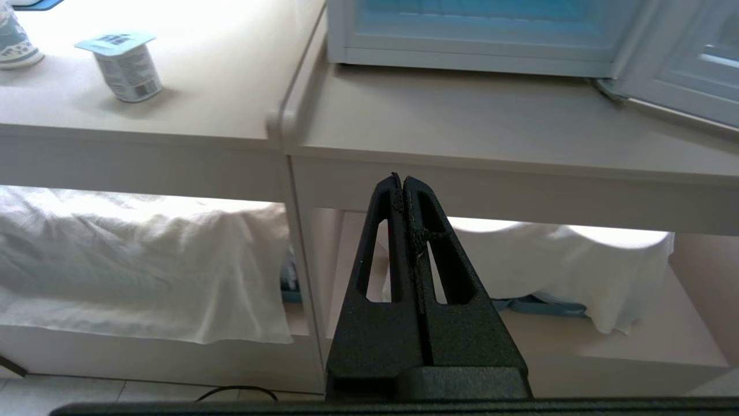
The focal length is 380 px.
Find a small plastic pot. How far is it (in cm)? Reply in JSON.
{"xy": [127, 69], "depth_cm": 39.8}
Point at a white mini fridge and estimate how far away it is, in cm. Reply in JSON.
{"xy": [473, 52], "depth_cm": 46.5}
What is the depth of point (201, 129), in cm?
39.3
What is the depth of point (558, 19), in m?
0.500
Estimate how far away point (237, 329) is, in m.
0.752
